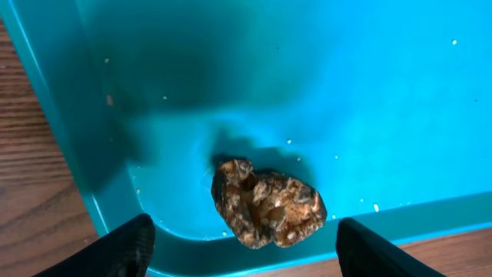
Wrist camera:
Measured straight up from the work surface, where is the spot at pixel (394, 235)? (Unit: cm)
Its height is 1.6 cm.
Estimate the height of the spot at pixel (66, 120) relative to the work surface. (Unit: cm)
Its height is 1.6 cm.
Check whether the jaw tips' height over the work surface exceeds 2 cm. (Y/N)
Y.
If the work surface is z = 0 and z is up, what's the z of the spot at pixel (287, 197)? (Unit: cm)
It's 1.8 cm up.
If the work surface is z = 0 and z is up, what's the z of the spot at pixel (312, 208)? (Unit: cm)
It's 1.9 cm up.
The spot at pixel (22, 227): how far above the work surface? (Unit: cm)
It's 0.0 cm up.
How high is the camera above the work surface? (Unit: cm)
The camera is at 10.8 cm.
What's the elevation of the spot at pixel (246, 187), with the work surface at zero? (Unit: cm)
It's 2.2 cm up.
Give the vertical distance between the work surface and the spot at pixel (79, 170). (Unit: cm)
It's 1.8 cm up.
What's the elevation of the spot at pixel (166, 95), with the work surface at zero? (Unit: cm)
Its height is 0.0 cm.
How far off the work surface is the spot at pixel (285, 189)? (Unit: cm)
Its height is 1.8 cm.
